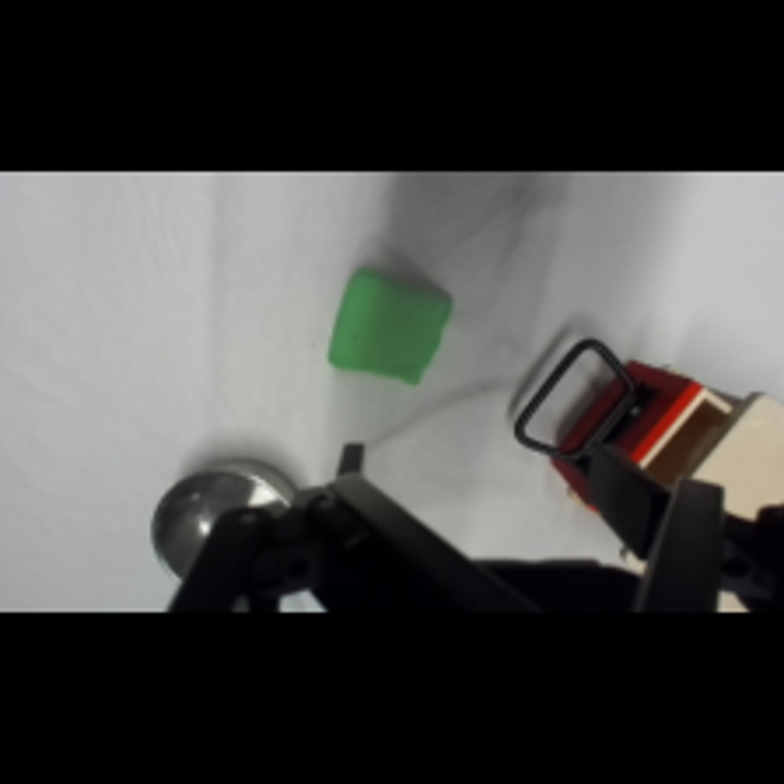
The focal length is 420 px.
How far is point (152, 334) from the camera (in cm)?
38.2
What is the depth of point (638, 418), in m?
0.35
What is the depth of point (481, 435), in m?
0.41
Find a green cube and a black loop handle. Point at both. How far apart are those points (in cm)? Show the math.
Green cube: at (386, 327), depth: about 33.9 cm
Black loop handle: at (631, 397), depth: about 36.1 cm
Gap in the image plane: about 21.6 cm
Depth gap = 36.1 - 33.9 = 2.2 cm
Total distance = sqrt(gap in the image plane^2 + depth gap^2) = sqrt(21.6^2 + 2.2^2) = 21.7 cm
